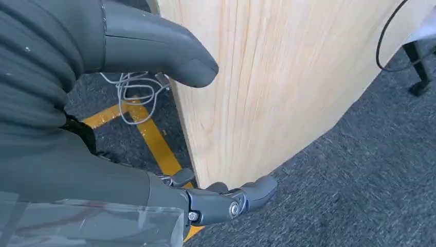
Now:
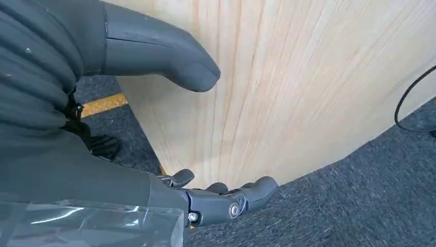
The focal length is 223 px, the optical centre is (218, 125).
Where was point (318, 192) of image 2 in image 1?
[318, 161]
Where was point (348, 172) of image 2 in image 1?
[340, 138]
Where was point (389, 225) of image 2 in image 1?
[388, 177]
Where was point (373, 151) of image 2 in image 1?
[357, 114]
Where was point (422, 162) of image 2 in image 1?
[402, 116]
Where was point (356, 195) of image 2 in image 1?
[353, 157]
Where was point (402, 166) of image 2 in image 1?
[386, 123]
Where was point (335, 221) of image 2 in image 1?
[340, 184]
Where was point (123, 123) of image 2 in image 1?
[114, 137]
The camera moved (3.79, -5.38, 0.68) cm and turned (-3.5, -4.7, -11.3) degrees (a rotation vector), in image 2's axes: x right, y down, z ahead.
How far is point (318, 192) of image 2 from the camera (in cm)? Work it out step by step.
Match in image 1: (318, 161)
Lens distortion: small
Corrected for the turn = (318, 161) rotated by (3.5, 4.7, 11.3) degrees = (331, 170)
Parallax in y = 170 - 192 = -22 px
Pixels from centre = 170 - 125 = 45 px
Depth = (focal length * move down - pixels from centre * move ahead) / parallax = (223 * (-5.38) - 45 * 0.68) / (-22) = (-1199.74 - 30.6) / (-22) = -1230.34 / (-22) = 55.9 cm
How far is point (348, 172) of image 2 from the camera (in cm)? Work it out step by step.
Match in image 1: (340, 138)
Lens distortion: small
Corrected for the turn = (340, 138) rotated by (3.5, 4.7, 11.3) degrees = (360, 151)
Parallax in y = 151 - 172 = -21 px
Pixels from centre = 151 - 125 = 26 px
Depth = (focal length * move down - pixels from centre * move ahead) / parallax = (223 * (-5.38) - 26 * 0.68) / (-21) = (-1199.74 - 17.68) / (-21) = -1217.42 / (-21) = 58.0 cm
